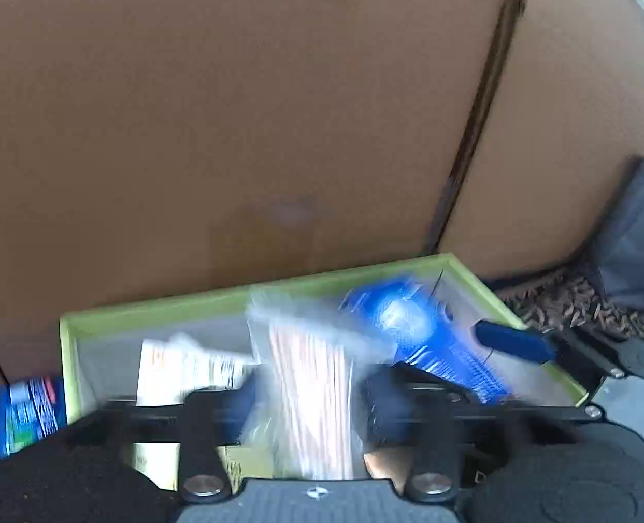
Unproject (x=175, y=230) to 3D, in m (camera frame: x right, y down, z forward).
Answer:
(-0.073, -0.016, 0.180)

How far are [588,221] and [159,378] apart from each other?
0.616 metres

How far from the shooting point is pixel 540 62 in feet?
0.803

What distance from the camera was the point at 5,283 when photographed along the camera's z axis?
0.136 m

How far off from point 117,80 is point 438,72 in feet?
0.600

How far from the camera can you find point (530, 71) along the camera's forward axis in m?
0.245

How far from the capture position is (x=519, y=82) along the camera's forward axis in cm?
24.7

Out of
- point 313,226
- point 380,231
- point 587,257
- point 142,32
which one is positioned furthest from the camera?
point 587,257

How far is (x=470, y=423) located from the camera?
0.261ft

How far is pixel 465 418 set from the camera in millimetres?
81

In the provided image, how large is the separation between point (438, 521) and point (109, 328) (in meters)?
0.187

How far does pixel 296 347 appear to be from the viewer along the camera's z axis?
0.456 feet

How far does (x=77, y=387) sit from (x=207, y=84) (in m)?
0.158

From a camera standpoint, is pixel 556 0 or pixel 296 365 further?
pixel 556 0

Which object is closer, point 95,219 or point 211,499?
point 211,499

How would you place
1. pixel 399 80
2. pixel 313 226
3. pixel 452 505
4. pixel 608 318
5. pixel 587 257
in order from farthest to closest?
1. pixel 587 257
2. pixel 608 318
3. pixel 313 226
4. pixel 399 80
5. pixel 452 505

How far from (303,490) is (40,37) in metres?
0.167

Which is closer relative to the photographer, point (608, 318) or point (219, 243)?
point (219, 243)

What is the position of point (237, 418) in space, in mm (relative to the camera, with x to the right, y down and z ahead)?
(-21, 39, 87)

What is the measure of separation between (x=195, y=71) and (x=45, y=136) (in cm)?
6.9

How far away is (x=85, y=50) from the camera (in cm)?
11.0

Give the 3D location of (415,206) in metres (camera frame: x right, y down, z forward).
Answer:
(0.069, -0.041, 0.273)

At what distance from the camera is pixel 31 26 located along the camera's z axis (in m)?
0.090
